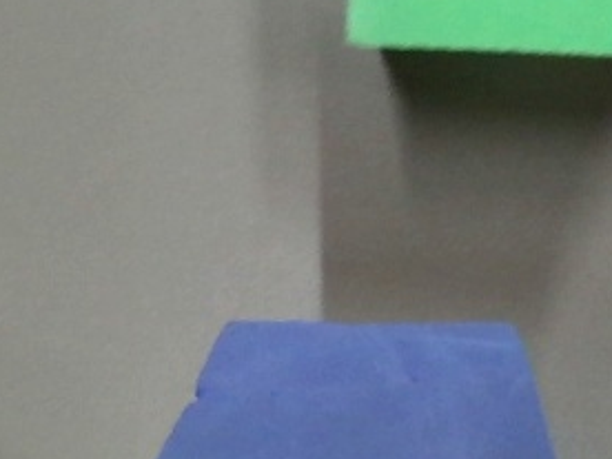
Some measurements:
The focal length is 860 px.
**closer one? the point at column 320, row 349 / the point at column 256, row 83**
Between the point at column 320, row 349 and the point at column 256, row 83, the lens is nearest to the point at column 320, row 349.

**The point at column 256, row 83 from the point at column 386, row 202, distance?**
The Euclidean distance from the point at column 256, row 83 to the point at column 386, row 202 measures 46 millimeters.

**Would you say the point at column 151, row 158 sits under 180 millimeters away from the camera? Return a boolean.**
False

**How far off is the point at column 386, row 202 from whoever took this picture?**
The picture puts the point at column 386, row 202 at a depth of 227 millimeters.

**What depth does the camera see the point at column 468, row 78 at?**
Measured from the camera, the point at column 468, row 78 is 216 millimeters away.

